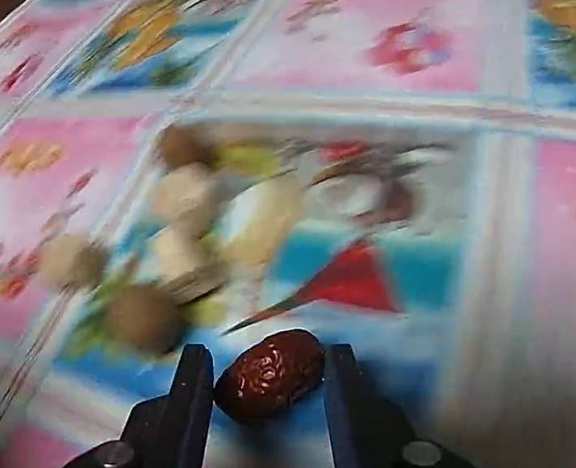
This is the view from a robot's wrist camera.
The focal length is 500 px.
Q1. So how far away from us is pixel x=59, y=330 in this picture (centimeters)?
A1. 16.7 centimeters

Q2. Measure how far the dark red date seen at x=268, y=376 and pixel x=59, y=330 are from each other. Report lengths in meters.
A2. 0.094 meters

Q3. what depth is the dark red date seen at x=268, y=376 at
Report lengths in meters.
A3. 0.115 meters

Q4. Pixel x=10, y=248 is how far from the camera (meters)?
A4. 0.205 meters

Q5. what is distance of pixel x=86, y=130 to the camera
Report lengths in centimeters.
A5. 24.8 centimeters

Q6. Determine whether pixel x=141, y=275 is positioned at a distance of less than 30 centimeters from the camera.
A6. yes

